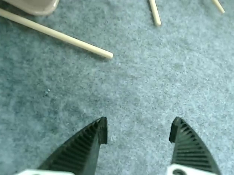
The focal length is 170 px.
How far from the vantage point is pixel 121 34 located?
19.3 centimetres

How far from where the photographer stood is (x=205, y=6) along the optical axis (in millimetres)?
237

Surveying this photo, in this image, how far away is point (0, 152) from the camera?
0.461ft

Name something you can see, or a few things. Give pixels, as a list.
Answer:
- loose chopstick [53, 32]

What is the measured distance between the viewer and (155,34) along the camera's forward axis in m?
0.205

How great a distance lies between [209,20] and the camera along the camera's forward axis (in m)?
0.233

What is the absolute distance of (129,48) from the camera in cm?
19.3

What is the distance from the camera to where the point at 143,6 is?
21.1 centimetres

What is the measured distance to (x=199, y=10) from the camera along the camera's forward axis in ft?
0.760
